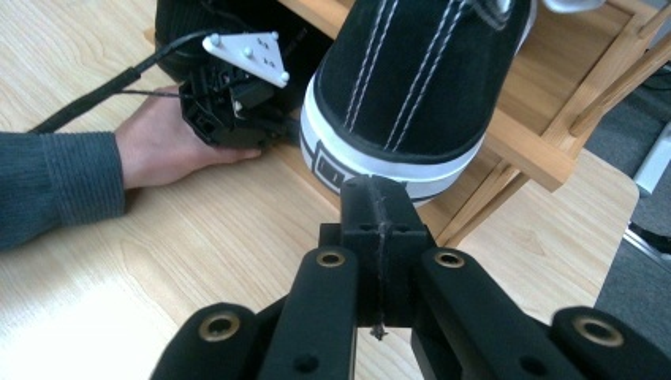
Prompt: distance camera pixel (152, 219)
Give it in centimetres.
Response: 33.0 centimetres

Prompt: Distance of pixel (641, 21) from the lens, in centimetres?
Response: 26.1 centimetres

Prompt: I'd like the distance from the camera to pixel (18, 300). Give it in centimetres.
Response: 28.1 centimetres

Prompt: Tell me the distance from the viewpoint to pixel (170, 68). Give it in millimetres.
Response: 385 millimetres

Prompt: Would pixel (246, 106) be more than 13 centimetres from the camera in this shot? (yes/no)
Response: Yes

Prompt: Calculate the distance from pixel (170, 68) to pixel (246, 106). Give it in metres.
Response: 0.162 metres

